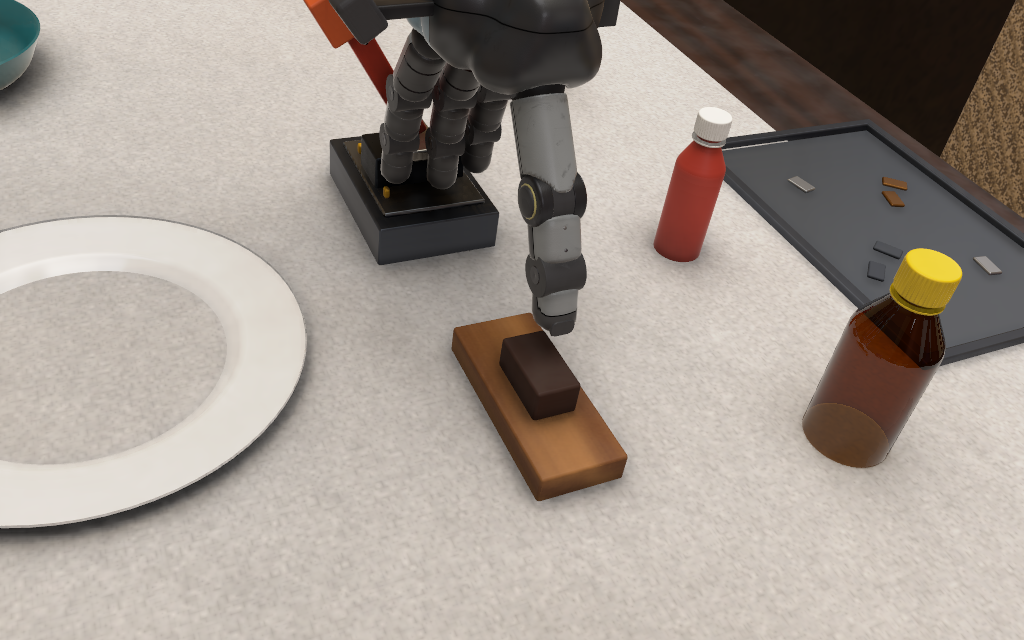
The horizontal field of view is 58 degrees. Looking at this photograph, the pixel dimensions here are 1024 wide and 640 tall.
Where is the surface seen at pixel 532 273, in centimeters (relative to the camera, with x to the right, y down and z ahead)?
(1.1, -2.6, 51.7)

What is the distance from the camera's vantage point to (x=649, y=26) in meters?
1.03

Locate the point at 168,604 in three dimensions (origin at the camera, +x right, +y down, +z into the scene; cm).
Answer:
(-16.1, 13.4, 43.6)

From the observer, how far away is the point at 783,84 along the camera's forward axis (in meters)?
0.98

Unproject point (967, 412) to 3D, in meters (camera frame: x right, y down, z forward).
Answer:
(0.298, 0.061, 0.608)

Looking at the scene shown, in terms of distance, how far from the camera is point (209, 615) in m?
0.43

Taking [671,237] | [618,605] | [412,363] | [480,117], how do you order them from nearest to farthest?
[618,605], [412,363], [480,117], [671,237]

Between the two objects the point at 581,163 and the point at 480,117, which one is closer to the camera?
the point at 480,117

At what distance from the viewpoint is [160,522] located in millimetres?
469

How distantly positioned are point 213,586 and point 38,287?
260mm

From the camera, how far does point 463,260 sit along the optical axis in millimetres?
665

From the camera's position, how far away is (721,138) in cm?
63.7

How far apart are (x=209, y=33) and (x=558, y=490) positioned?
61.2cm

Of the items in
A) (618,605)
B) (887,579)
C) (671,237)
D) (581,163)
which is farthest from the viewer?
(581,163)

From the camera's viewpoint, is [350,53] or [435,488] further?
[350,53]

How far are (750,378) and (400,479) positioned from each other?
0.24 m

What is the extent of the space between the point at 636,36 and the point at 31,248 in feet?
2.15

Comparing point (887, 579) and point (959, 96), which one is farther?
point (959, 96)

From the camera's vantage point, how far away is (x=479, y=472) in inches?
20.45

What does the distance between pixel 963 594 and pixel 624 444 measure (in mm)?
197

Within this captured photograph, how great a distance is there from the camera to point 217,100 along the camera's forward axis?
0.79 m

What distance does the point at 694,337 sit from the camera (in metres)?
0.63

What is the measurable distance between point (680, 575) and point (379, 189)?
33.9cm
